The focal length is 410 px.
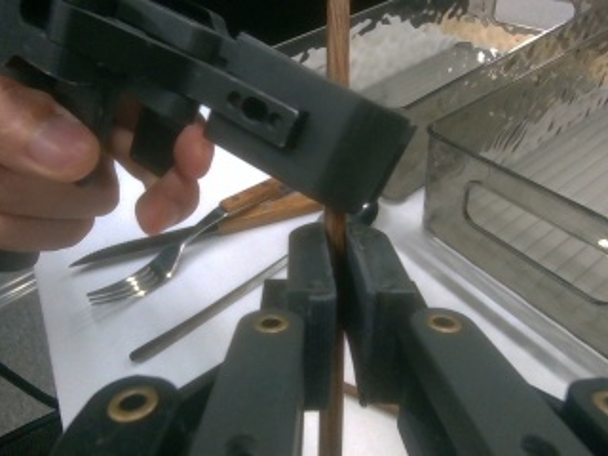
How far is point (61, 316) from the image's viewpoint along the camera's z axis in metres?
0.264

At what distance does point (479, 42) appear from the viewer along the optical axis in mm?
462

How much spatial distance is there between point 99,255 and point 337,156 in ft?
0.866

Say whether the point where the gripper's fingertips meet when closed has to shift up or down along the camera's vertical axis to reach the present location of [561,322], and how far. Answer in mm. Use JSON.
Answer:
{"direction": "down", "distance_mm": 42}

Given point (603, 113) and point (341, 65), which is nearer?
point (341, 65)

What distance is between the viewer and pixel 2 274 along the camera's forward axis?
1.230 metres

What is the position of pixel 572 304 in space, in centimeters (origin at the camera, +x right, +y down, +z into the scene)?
(13.1, 3.7, 20.1)

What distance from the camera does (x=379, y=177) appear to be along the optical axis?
0.086 metres

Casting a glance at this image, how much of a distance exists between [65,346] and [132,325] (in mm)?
41

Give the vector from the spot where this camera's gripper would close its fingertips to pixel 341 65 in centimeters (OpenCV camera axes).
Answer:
(0.1, -4.1, -2.6)

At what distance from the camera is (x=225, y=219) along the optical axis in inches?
11.70

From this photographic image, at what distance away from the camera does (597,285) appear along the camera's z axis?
22.7cm

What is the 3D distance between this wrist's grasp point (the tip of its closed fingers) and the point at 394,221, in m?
0.185

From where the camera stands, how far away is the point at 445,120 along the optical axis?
23.3cm

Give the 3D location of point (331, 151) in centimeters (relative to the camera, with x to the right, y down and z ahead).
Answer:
(0.5, -1.5, 8.3)

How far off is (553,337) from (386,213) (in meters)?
0.126

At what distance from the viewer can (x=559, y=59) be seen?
26.9 cm

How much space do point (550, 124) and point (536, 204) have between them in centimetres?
16.1

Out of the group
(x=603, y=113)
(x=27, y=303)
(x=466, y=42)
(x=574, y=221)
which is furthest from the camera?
(x=27, y=303)

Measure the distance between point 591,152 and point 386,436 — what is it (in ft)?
0.864

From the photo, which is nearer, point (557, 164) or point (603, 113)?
point (557, 164)

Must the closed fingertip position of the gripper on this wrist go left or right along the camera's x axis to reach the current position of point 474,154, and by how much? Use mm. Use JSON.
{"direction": "right", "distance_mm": 77}

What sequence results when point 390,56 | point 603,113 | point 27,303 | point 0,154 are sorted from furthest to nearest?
point 27,303 → point 390,56 → point 603,113 → point 0,154

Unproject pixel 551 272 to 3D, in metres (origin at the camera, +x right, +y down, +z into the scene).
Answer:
(0.122, 0.022, 0.204)

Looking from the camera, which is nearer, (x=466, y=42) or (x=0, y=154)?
(x=0, y=154)

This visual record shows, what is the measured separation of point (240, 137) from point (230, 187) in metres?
0.253

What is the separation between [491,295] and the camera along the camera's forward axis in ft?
0.777
